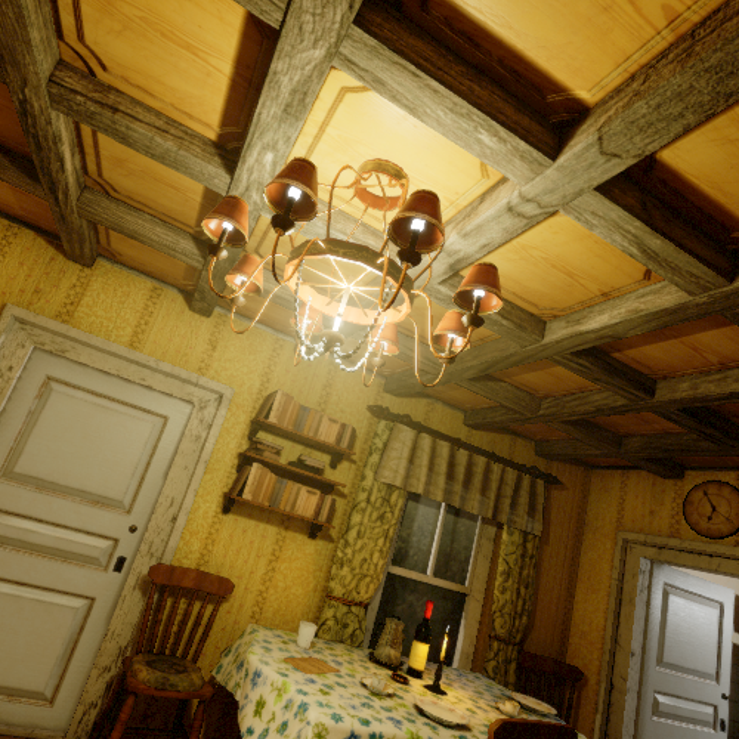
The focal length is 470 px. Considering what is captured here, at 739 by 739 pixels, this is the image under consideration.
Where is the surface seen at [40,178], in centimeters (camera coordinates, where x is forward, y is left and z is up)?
(224, 161, 93)

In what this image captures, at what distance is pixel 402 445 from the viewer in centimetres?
375

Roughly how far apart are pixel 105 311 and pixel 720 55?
10.9 feet

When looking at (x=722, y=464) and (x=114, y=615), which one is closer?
(x=114, y=615)

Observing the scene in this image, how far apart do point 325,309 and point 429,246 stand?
647 millimetres

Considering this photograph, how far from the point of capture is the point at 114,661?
9.24ft

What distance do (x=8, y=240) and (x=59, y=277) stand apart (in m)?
0.38

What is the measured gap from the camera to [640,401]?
9.42 feet

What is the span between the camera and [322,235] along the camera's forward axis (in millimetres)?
2115

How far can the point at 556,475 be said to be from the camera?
471cm

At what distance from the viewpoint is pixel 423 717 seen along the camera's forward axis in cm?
235

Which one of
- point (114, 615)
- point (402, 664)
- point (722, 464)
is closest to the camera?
point (114, 615)

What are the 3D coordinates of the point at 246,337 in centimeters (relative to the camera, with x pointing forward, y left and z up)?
(358, 96, 24)

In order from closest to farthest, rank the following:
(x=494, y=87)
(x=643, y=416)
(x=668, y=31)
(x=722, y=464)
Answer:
(x=668, y=31) < (x=494, y=87) < (x=643, y=416) < (x=722, y=464)

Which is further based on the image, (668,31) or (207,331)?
(207,331)

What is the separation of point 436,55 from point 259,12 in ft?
1.56

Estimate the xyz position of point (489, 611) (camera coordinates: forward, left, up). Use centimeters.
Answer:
(409, -103, -210)

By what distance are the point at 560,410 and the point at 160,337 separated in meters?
2.87

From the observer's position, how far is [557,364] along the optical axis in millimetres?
2707

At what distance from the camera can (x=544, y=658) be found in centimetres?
402

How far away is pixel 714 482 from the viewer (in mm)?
3906

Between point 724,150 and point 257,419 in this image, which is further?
point 257,419

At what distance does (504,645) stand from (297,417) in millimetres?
2617
